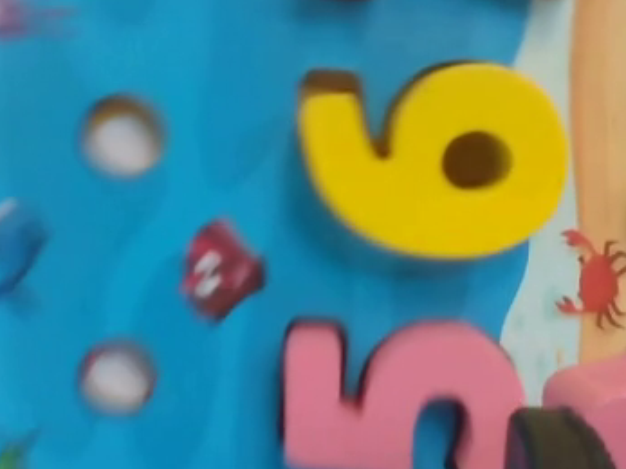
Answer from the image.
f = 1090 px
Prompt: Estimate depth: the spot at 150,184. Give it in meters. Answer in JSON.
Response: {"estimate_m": 0.168}

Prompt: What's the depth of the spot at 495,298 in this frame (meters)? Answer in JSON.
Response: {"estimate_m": 0.170}

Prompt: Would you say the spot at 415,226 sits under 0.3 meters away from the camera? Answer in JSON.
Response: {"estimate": true}

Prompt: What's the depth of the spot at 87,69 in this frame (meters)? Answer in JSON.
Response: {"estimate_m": 0.164}

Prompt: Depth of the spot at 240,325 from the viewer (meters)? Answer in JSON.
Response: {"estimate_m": 0.172}

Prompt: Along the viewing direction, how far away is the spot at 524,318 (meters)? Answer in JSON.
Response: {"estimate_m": 0.171}

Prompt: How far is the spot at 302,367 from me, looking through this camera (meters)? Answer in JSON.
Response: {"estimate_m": 0.166}

